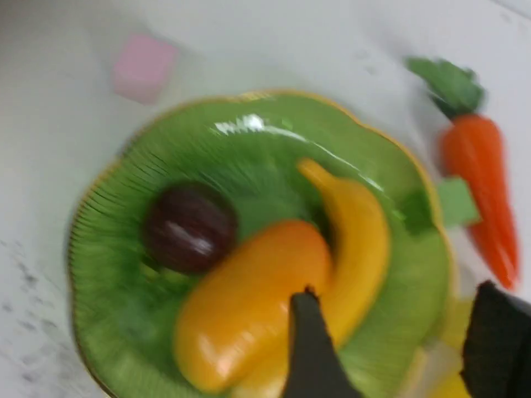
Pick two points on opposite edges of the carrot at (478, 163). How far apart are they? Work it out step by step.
Physical size ≈ 16.0 cm
Opposite edges: (439, 60), (518, 269)
Size in the image = √((518 - 439)² + (269 - 60)²) = 223 px
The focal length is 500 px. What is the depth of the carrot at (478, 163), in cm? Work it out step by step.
Distance from the camera = focal length × physical size / size in the image = 500 × 16.0 / 223 = 35.9 cm
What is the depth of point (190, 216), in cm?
29.6
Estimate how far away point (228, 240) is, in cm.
30.8
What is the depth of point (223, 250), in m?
0.306
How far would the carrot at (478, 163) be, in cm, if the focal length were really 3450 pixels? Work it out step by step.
Distance from the camera = focal length × physical size / size in the image = 3450 × 16.0 / 223 = 247.5 cm
